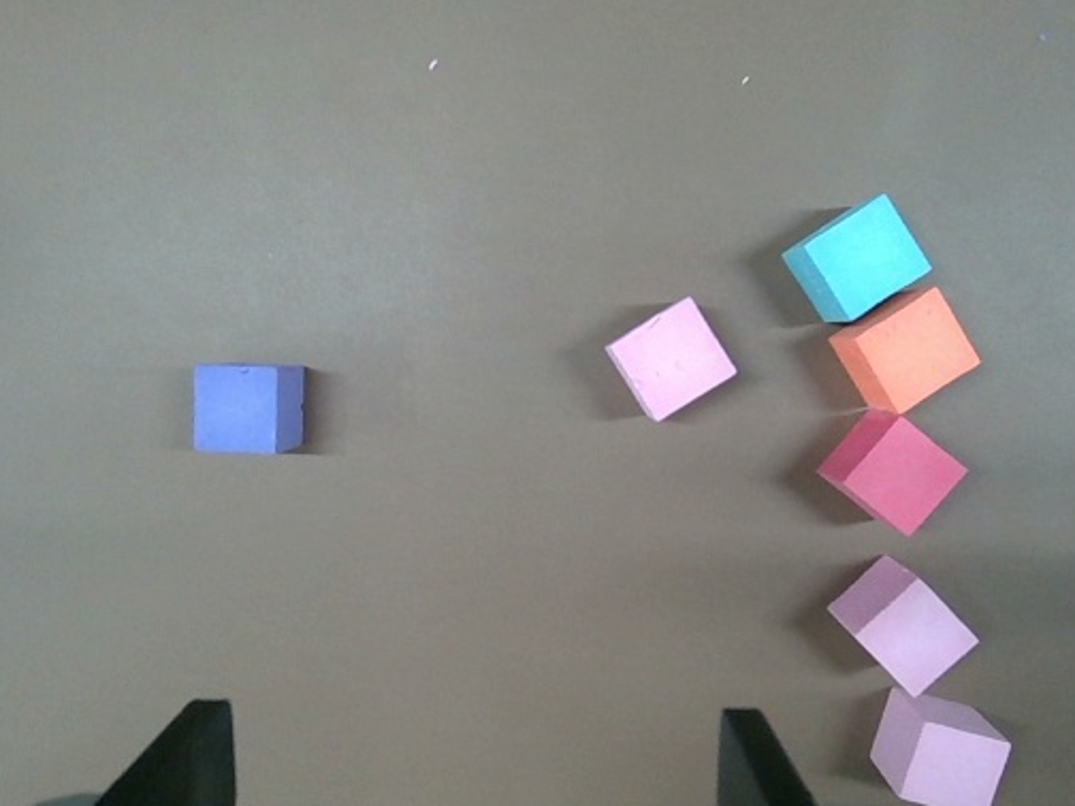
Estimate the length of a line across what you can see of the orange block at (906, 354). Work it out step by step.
True size ≈ 6.6 cm
Edges: (879, 307), (930, 393)
Size in the image = √((930 - 879)² + (393 - 307)²) = 100 px
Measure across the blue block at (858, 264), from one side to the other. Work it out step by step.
True size ≈ 6.0 cm
Edges: (832, 223), (882, 300)
Size in the image = √((882 - 832)² + (300 - 223)²) = 92 px
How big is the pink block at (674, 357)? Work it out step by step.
True size ≈ 6.4 cm
Edges: (630, 385), (713, 334)
Size in the image = √((713 - 630)² + (385 - 334)²) = 97 px
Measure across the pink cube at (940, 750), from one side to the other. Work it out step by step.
True size ≈ 7.7 cm
Edges: (923, 803), (956, 704)
Size in the image = √((956 - 923)² + (803 - 704)²) = 104 px
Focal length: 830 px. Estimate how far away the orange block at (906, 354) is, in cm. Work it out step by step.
Distance = focal length · true size / size in the image = 830 · 6.6 / 100 = 54.8 cm
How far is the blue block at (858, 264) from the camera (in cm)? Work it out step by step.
Distance = focal length · true size / size in the image = 830 · 6.0 / 92 = 54.1 cm
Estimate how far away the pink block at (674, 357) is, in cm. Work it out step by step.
Distance = focal length · true size / size in the image = 830 · 6.4 / 97 = 54.8 cm
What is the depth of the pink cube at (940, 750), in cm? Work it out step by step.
Distance = focal length · true size / size in the image = 830 · 7.7 / 104 = 61.5 cm
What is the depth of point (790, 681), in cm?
62.8
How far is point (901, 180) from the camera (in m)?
0.583
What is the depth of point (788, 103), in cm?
58.1
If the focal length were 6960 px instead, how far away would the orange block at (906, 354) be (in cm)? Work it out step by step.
Distance = focal length · true size / size in the image = 6960 · 6.6 / 100 = 459.4 cm
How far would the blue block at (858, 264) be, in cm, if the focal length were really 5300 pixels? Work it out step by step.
Distance = focal length · true size / size in the image = 5300 · 6.0 / 92 = 345.7 cm
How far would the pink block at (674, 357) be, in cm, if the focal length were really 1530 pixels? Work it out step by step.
Distance = focal length · true size / size in the image = 1530 · 6.4 / 97 = 100.9 cm
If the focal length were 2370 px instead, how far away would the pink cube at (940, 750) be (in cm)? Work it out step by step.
Distance = focal length · true size / size in the image = 2370 · 7.7 / 104 = 175.5 cm
